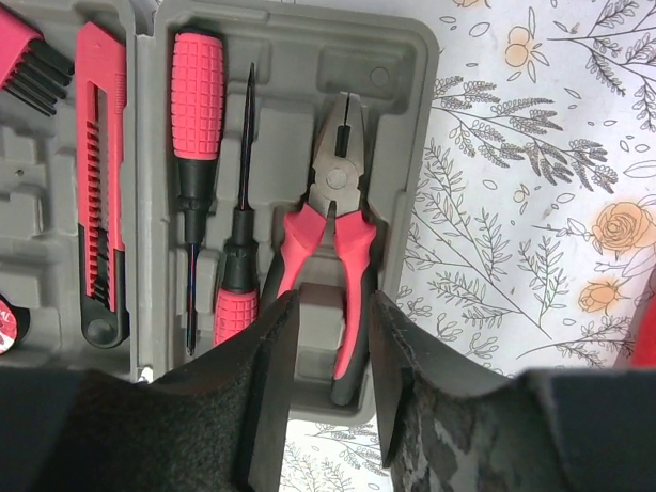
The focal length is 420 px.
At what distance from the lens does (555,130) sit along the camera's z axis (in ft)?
0.66

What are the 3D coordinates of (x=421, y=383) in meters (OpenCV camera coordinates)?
(0.015, 0.023, 0.068)

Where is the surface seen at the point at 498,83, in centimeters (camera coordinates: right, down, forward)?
(8.1, -7.7, 19.7)

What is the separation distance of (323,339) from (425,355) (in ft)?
0.44

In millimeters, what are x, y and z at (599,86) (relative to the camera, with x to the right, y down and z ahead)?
(129, -76, 195)

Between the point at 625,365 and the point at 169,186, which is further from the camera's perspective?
the point at 625,365

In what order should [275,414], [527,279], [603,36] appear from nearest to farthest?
[275,414], [603,36], [527,279]

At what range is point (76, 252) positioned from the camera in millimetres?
224

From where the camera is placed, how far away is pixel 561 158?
205mm

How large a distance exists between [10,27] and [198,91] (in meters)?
0.09

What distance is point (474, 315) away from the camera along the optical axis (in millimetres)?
230

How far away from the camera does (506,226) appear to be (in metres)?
0.22

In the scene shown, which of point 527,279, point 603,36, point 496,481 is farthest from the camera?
point 527,279

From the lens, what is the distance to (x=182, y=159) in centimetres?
19.5

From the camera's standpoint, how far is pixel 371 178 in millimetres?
193

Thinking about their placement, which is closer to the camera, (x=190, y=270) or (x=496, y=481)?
(x=496, y=481)

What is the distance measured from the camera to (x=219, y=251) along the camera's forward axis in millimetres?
213

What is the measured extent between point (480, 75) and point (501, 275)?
10.3 cm

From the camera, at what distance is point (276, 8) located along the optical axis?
17.5 cm

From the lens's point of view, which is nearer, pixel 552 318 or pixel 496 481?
pixel 496 481

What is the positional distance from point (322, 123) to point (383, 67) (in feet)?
0.12

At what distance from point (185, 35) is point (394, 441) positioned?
0.18 meters

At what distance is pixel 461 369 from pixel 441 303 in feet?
0.52
